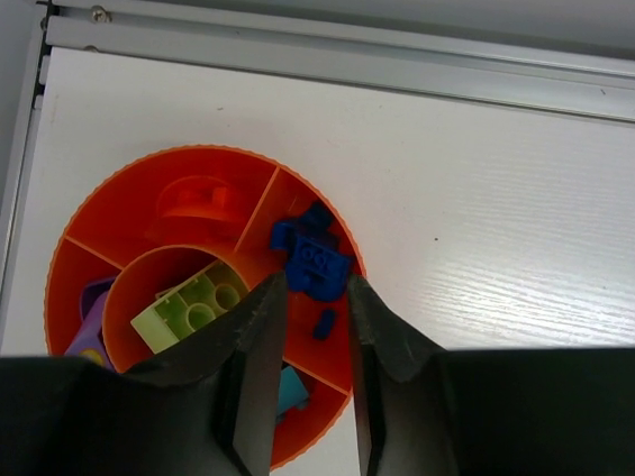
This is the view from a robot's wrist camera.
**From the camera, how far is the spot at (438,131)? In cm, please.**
27.8 cm

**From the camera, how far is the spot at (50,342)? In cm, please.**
20.2 cm

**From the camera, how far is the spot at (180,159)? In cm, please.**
20.8 cm

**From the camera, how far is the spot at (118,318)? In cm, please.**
17.9 cm

